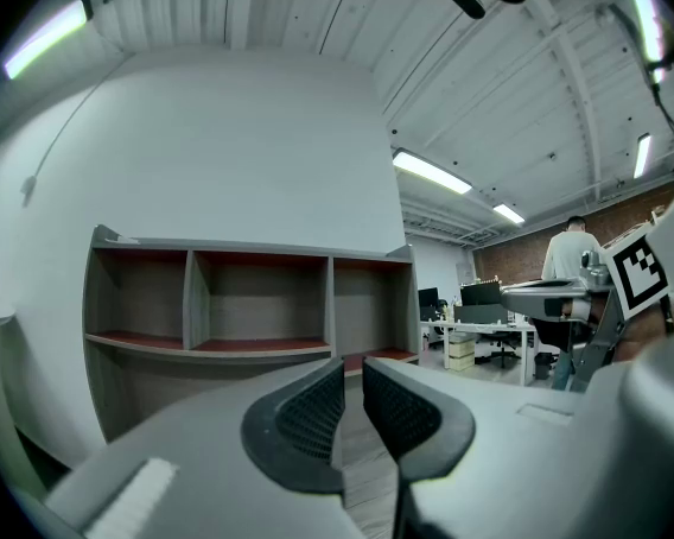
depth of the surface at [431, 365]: 103.6 inches
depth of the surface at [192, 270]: 12.6 inches
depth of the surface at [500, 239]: 146.5 inches
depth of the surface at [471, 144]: 61.4 inches
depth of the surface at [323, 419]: 3.2 inches
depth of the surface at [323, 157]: 24.2 inches
